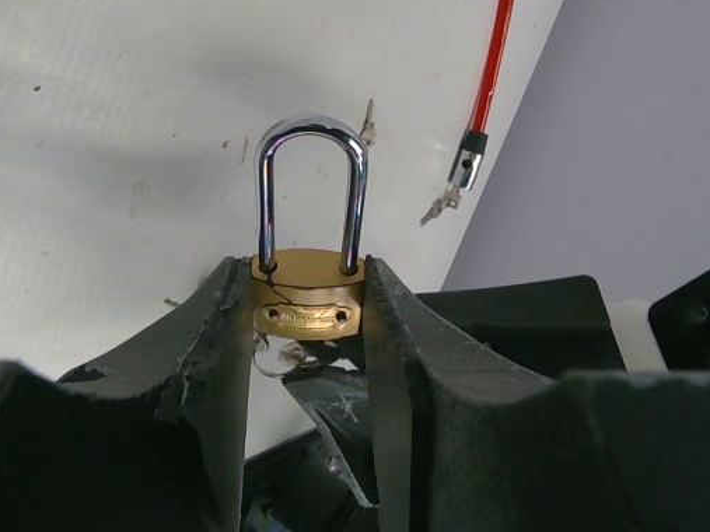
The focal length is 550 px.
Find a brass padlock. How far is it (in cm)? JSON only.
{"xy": [307, 290], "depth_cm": 13.0}
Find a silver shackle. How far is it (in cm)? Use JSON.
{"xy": [314, 125], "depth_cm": 12.1}
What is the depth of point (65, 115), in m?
0.202
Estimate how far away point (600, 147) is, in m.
0.680
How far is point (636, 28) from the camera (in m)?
0.676
